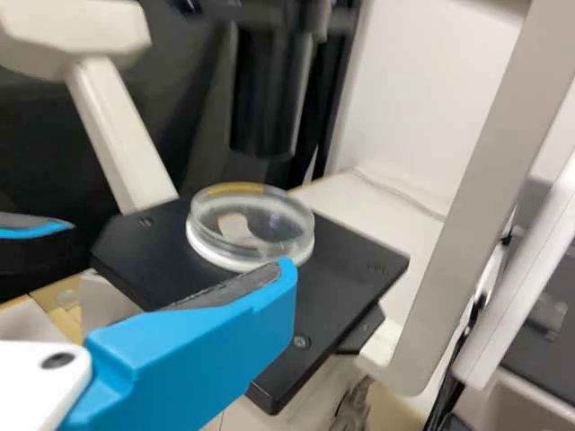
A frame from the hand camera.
the petri dish located at column 252, row 224–the point at column 544, row 126 distance: 21.4 cm.
the point at column 172, row 294–the point at column 485, row 151 distance: 18.0 cm.
the point at column 260, row 385–the point at column 508, row 240 distance: 37.9 cm.
the point at column 331, row 102–the point at column 499, row 315 distance: 75.5 cm.
more distant: the petri dish located at column 252, row 224 or the point at column 260, row 385: The petri dish located at column 252, row 224.
